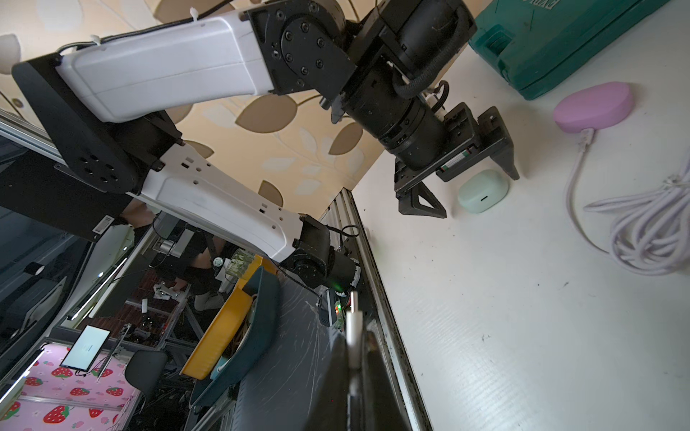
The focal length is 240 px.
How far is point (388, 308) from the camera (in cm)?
37.3
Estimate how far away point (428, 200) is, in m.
0.32
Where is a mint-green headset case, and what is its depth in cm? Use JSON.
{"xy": [484, 190], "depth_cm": 30.1}
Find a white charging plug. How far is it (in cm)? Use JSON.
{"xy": [353, 317], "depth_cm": 8.9}
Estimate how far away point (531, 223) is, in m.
0.26
